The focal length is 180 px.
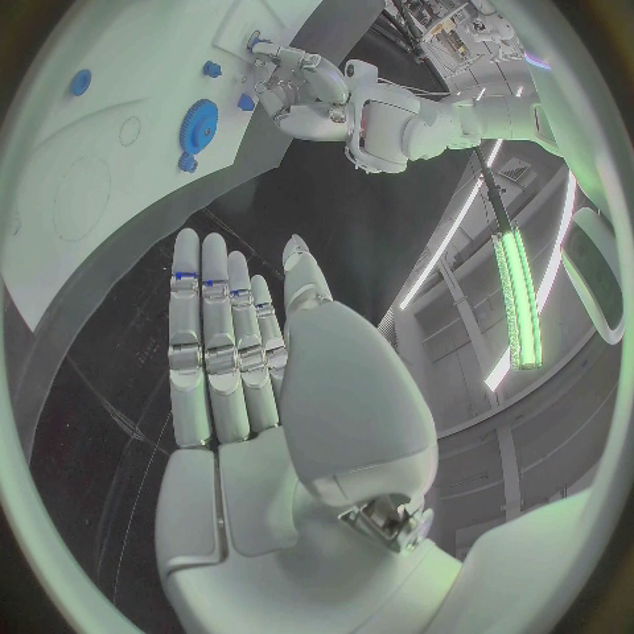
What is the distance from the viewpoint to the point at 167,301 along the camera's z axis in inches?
22.81

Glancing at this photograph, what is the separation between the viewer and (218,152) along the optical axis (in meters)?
0.240

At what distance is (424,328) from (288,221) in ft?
8.188

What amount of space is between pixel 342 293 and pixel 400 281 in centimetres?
49.3

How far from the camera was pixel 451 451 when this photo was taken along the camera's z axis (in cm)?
137.4

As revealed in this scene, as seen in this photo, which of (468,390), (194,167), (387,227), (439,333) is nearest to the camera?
(194,167)

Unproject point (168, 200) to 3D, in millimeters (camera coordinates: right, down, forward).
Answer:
(-211, -138, 193)

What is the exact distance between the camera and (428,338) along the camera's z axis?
7.959 ft

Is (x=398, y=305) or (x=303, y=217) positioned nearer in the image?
(x=303, y=217)

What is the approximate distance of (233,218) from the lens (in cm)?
91.3

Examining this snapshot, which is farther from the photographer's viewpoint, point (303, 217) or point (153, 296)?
point (303, 217)

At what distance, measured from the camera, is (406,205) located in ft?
3.477

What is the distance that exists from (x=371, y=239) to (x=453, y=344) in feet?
7.058

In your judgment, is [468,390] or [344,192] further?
[468,390]

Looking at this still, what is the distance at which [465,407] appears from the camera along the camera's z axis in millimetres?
1616

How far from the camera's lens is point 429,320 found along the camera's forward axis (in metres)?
2.439

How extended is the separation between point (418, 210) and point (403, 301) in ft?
4.449

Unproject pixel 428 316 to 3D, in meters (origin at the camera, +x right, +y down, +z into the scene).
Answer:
(1.847, 0.002, 2.459)

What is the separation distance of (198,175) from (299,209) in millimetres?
830

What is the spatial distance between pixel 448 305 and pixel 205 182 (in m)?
3.040

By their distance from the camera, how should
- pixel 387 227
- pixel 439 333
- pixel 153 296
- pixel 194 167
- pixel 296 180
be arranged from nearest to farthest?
pixel 194 167
pixel 153 296
pixel 296 180
pixel 387 227
pixel 439 333

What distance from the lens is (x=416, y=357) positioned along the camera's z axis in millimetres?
2168

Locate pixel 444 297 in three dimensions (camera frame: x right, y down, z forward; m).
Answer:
(2.052, -0.226, 2.299)
